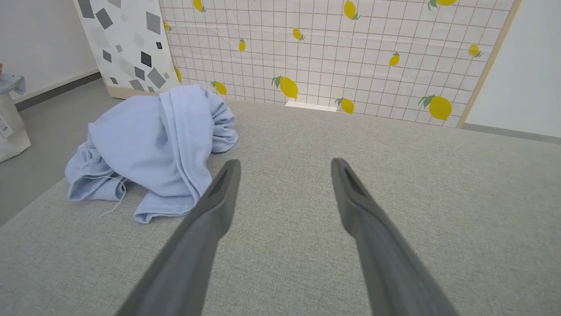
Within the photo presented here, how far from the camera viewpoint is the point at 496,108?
0.90m

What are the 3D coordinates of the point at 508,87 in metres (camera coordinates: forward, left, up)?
(0.839, -0.855, 0.265)

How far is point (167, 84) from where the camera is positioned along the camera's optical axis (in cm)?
108.2

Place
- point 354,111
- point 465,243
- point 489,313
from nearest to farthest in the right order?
point 489,313 → point 465,243 → point 354,111

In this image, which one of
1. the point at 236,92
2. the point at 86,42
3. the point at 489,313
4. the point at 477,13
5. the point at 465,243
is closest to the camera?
the point at 489,313

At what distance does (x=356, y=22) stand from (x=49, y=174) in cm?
120.7

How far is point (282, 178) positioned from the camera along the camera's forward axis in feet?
0.96

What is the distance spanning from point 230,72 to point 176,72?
279 millimetres

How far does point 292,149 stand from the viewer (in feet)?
1.11

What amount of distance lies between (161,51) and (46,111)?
793mm

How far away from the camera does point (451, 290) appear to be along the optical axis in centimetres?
19.0

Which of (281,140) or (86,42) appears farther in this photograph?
(86,42)

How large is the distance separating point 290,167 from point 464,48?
0.74 meters

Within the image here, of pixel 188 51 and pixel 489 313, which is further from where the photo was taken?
pixel 188 51

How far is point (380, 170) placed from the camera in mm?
303

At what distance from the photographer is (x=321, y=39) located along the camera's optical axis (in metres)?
0.78

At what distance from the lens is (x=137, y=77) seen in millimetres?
1112

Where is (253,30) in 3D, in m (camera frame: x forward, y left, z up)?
(0.829, 0.101, 0.469)

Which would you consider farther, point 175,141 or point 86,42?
point 86,42

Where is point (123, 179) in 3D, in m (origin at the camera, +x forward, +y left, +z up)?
(0.277, 0.192, -0.026)

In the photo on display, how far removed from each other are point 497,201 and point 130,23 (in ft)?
4.23

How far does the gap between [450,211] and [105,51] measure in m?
1.45

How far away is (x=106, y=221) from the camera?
0.818 feet
